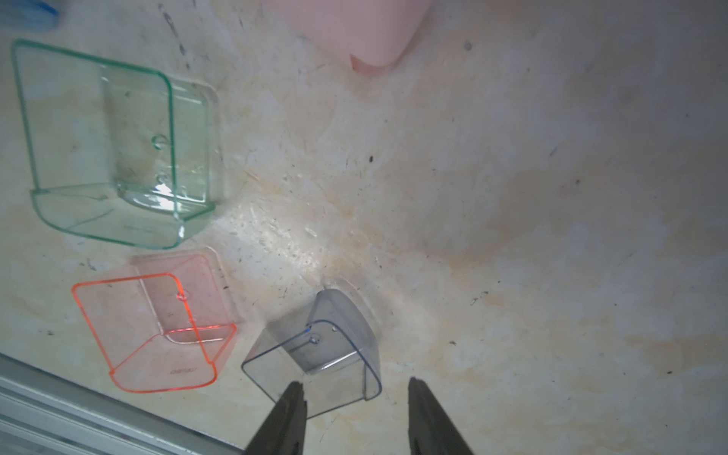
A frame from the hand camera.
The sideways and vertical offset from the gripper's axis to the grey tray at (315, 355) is 1.1 in left and 1.8 in down.
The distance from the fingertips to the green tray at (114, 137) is 5.8 in.
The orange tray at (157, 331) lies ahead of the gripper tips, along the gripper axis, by 2.1 in.
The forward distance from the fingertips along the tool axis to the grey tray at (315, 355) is 2.1 in.
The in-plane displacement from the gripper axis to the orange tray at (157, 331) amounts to 4.9 in left and 1.1 in down.
